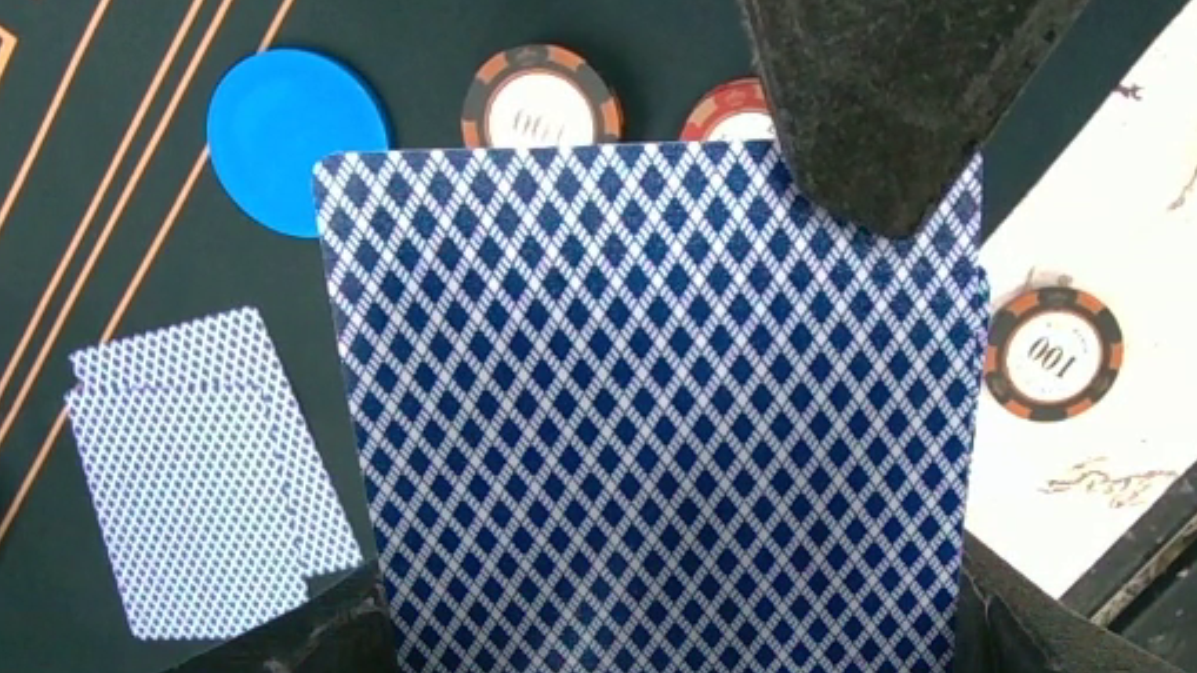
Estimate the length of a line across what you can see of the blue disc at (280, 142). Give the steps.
Physical size ~ 4.9 cm
Endpoints: (233, 200), (342, 67)
Size in the image = sqrt((342 - 233)**2 + (200 - 67)**2) = 172 px
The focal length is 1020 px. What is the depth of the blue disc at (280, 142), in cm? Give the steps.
Depth = focal length * physical size / size in the image = 1020 * 4.9 / 172 = 29.1 cm
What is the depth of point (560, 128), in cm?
25.5
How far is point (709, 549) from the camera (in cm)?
10.9
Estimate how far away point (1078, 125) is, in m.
0.28
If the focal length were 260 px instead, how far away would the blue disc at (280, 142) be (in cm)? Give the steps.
Depth = focal length * physical size / size in the image = 260 * 4.9 / 172 = 7.4 cm
